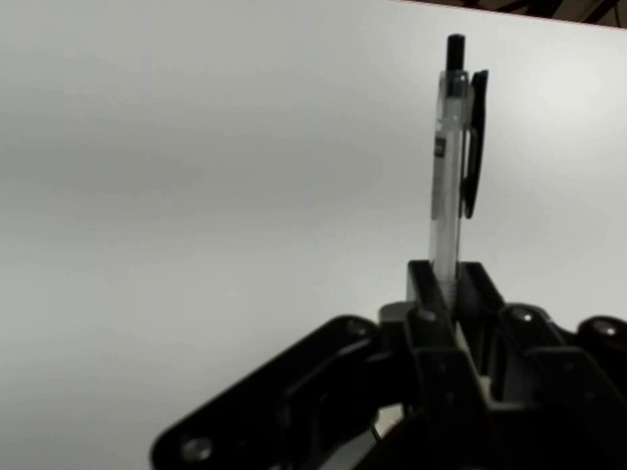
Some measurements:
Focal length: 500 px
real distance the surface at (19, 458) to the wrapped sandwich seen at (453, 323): not visible
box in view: false
